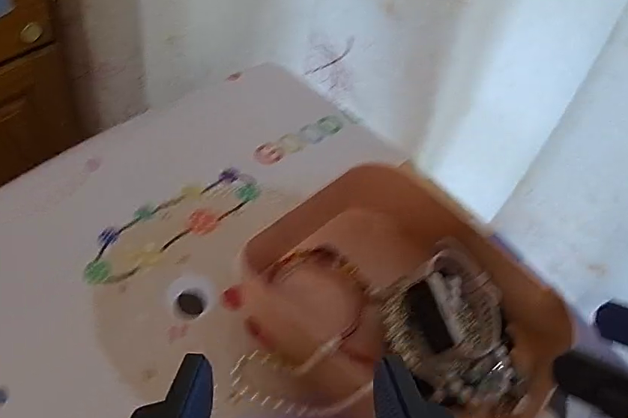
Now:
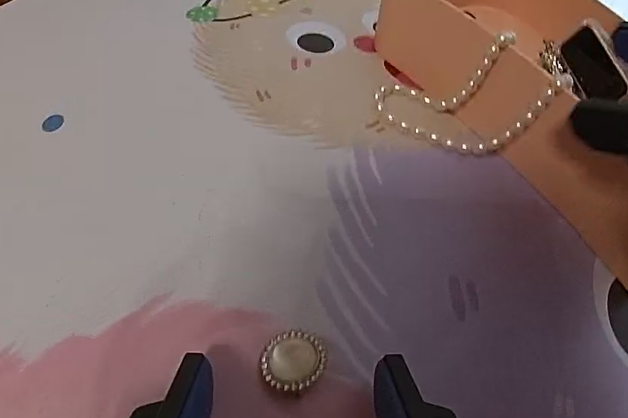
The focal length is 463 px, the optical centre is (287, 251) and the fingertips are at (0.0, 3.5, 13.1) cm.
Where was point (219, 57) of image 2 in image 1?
[110, 329]
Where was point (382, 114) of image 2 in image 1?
[239, 388]
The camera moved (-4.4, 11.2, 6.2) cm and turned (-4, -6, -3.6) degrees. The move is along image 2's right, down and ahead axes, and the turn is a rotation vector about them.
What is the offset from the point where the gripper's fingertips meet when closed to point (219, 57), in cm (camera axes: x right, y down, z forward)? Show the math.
In image 1: (110, 329)
Lens distortion: too large to triangulate
Depth ≈ 19.9 cm
Right of the camera ≈ -3.1 cm
Down from the camera ≈ -9.0 cm
From the fingertips = (right, down, depth) - fingertips = (-3.1, -9.0, 19.9) - (0.0, 3.5, 13.1) = (-3.1, -12.5, 6.8) cm
Between the fingers? no
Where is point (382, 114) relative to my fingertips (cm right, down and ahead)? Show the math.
In image 1: (239, 388)
Lens distortion: small
Without the rotation = (239, 388) rotated by (4, 6, 3.6) degrees = (281, 351)
Shift in y = 351 - 114 = 237 px
Pixels from centre = 351 - 251 = 100 px
Depth = (focal length · move down - pixels from centre · move ahead) / shift = (463 · 11.2 - 100 · 6.2) / 237 = (5185.6 - 620) / 237 = 4565.6 / 237 = 19.3 cm
Right of the camera ≈ 4.2 cm
Down from the camera ≈ -6.0 cm
From the fingertips = (right, down, depth) - fingertips = (4.2, -6.0, 19.3) - (0.0, 3.5, 13.1) = (4.2, -9.5, 6.2) cm
Between the fingers? no
